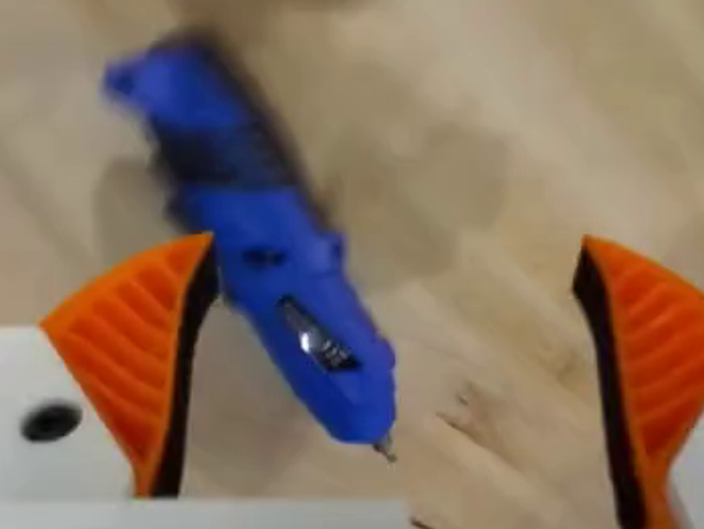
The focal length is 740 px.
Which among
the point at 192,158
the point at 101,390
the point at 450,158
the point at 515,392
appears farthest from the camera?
the point at 515,392

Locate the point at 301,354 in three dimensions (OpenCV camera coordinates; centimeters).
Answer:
(-2.2, 3.9, 32.7)

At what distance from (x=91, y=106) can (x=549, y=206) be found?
0.231m

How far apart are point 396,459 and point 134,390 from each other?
30.2 cm

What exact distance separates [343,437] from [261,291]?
0.300 ft

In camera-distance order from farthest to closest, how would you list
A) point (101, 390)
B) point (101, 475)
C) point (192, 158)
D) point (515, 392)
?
point (515, 392), point (192, 158), point (101, 390), point (101, 475)

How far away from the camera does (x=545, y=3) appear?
0.336m

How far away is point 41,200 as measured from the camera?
0.305 m

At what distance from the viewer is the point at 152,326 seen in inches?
6.11

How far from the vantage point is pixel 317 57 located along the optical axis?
314 mm

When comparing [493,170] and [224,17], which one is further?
[493,170]

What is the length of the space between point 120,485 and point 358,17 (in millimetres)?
243

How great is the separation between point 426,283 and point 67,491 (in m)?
0.281

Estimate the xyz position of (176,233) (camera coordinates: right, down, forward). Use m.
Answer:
(-0.077, -0.014, 0.328)

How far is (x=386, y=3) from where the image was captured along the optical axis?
312 millimetres

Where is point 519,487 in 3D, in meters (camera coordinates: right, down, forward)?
(0.104, 0.138, 0.466)

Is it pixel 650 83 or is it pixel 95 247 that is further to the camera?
pixel 650 83

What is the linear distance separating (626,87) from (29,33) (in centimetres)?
28.0

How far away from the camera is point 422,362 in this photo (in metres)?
0.403

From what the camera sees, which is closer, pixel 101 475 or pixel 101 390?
pixel 101 475

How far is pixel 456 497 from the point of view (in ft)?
1.478

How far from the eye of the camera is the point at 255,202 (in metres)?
0.294

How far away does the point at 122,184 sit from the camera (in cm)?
31.2
